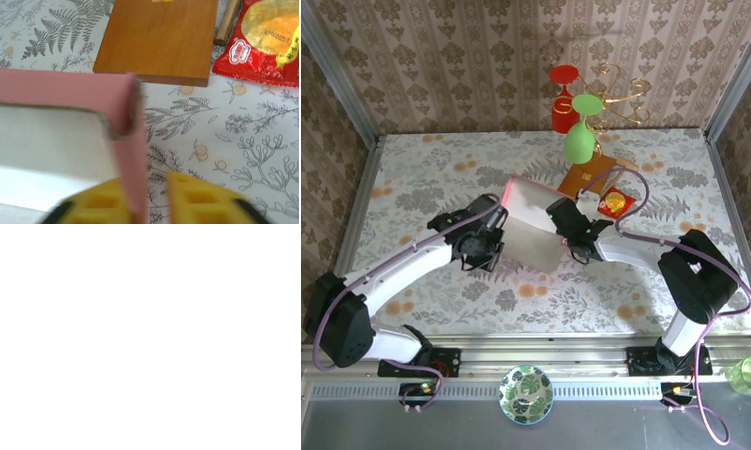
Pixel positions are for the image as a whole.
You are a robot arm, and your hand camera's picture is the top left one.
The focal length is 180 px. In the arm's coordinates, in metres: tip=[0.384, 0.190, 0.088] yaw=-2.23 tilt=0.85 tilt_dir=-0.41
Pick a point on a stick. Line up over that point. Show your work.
Stick: pixel (227, 21)
Spot straight below the gripper: (174, 182)
Gap right in the picture ≈ 0.066 m
Gap up in the picture ≈ 0.148 m
Picture right, in the arm's axes = (cos(yaw), sin(yaw)) = (cos(-2.23), sin(-2.23)) = (-0.612, -0.790)
Picture up, in the arm's axes = (-sin(yaw), cos(yaw)) = (0.790, -0.612)
Move = gap right · picture right + gap up · picture up = 0.066 · (-0.612, -0.790) + 0.148 · (0.790, -0.612) = (0.077, -0.143) m
Target = tip + move = (0.384, 0.190) + (0.077, -0.143) = (0.461, 0.047) m
Distance to move = √(0.077² + (-0.143)²) = 0.162 m
Lined up before moving (within 0.02 m)? 0.162 ≥ 0.02, so no
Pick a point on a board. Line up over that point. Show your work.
Board: pixel (159, 38)
Spot straight below the gripper: (174, 182)
Gap right in the picture ≈ -0.004 m
Gap up in the picture ≈ 0.139 m
Picture right, in the arm's axes = (cos(yaw), sin(yaw)) = (cos(-2.23), sin(-2.23)) = (-0.612, -0.790)
Picture up, in the arm's axes = (-sin(yaw), cos(yaw)) = (0.790, -0.612)
Move = gap right · picture right + gap up · picture up = -0.004 · (-0.612, -0.790) + 0.139 · (0.790, -0.612) = (0.112, -0.082) m
Target = tip + move = (0.384, 0.190) + (0.112, -0.082) = (0.496, 0.108) m
Distance to move = √(0.112² + (-0.082)²) = 0.139 m
Lined up before moving (within 0.02 m)? 0.139 ≥ 0.02, so no
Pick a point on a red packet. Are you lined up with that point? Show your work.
Red packet: pixel (261, 42)
Spot straight below the gripper: (174, 182)
Gap right in the picture ≈ 0.088 m
Gap up in the picture ≈ 0.115 m
Picture right, in the arm's axes = (cos(yaw), sin(yaw)) = (cos(-2.23), sin(-2.23)) = (-0.612, -0.790)
Picture up, in the arm's axes = (-sin(yaw), cos(yaw)) = (0.790, -0.612)
Move = gap right · picture right + gap up · picture up = 0.088 · (-0.612, -0.790) + 0.115 · (0.790, -0.612) = (0.037, -0.140) m
Target = tip + move = (0.384, 0.190) + (0.037, -0.140) = (0.421, 0.050) m
Distance to move = √(0.037² + (-0.140)²) = 0.145 m
Lined up (within 0.02 m)? 0.145 ≥ 0.02, so no
